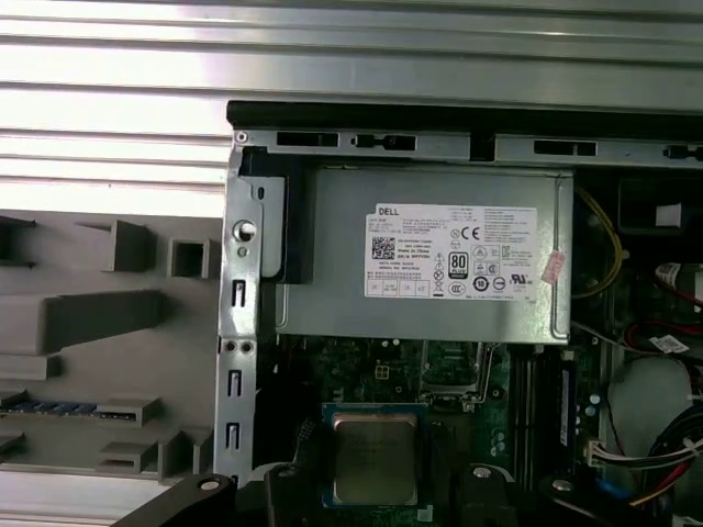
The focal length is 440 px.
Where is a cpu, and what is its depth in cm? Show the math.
Location: (374, 455)
Endpoints: (376, 413), (376, 505)
Span in the image = 505 - 413 = 92 px
Actual span: about 3.2 cm
Depth = focal length * actual span / span in the image = 440 * 3.2 / 92 = 15.3 cm
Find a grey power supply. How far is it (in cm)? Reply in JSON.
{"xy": [439, 265], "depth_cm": 19.7}
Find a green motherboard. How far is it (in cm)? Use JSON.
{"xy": [379, 374], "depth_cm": 32.7}
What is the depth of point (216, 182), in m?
0.36
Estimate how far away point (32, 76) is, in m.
0.37
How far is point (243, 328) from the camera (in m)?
0.18
